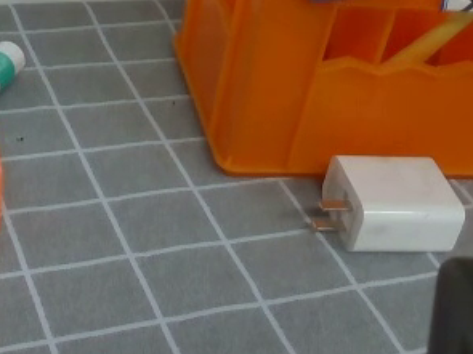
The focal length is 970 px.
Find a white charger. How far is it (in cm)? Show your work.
Location: (384, 202)
Endpoints: (323, 203), (459, 203)
Apparent span = 459 - 323 = 136 px
True span: about 6.4 cm
Depth = focal length * true span / apparent span = 970 * 6.4 / 136 = 45.6 cm
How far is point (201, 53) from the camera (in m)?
0.556
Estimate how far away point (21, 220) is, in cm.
46.7
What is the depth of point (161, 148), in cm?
52.9
